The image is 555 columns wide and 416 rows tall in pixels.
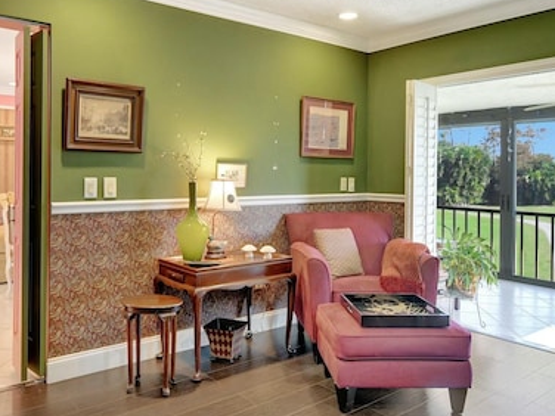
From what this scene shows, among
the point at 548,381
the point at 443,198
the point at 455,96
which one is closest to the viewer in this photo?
the point at 548,381

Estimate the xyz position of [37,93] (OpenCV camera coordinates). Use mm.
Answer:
(-1431, -681, 2855)

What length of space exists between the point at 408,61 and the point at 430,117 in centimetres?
53

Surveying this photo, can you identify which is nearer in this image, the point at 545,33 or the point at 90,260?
the point at 90,260

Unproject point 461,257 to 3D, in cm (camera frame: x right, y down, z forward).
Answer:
(163, 43, 474)

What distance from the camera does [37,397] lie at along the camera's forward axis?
9.07 ft

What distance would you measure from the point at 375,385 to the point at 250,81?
90.9 inches

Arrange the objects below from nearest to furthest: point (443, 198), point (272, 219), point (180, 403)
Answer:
point (180, 403)
point (272, 219)
point (443, 198)

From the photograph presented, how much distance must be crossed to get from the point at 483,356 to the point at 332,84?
8.00 feet

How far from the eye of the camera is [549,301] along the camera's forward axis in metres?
5.57

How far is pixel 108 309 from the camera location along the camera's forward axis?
317cm

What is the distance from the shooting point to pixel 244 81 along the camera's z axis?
3.81 m

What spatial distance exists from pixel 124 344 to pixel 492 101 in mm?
5161

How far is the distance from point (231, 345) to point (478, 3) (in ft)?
9.92

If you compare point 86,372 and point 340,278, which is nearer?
point 86,372

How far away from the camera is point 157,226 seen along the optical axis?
3371mm

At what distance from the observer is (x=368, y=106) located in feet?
15.8

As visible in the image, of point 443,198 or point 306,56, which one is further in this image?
point 443,198

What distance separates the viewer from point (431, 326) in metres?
2.80

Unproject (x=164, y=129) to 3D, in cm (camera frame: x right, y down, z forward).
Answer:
(-78, -54, 337)

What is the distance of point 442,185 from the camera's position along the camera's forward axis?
7.45 meters

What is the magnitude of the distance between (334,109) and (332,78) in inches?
11.0

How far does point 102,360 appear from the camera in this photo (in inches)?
125
